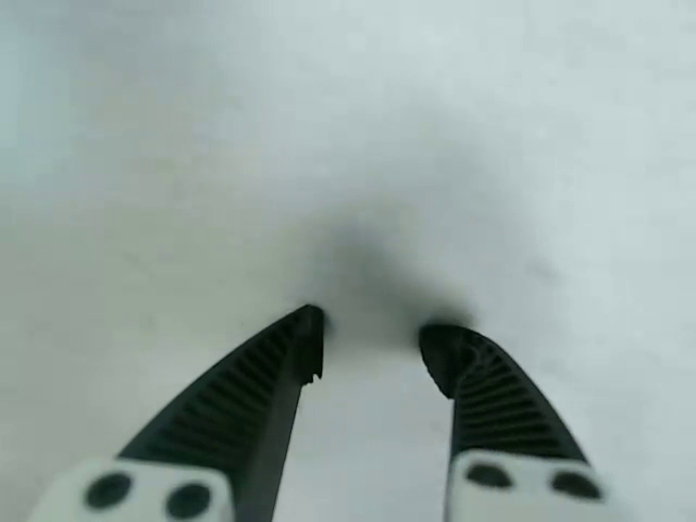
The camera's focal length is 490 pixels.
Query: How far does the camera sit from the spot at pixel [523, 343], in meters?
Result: I'd estimate 0.137 m.
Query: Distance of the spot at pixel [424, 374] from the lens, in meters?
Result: Somewhere near 0.148 m.
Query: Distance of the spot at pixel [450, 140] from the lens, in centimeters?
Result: About 10.7 cm.
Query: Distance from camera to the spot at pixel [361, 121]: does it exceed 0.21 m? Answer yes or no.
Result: No.
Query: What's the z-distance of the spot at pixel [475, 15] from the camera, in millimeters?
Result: I'd estimate 93 mm.
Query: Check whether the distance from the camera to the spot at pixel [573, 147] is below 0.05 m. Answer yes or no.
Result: No.
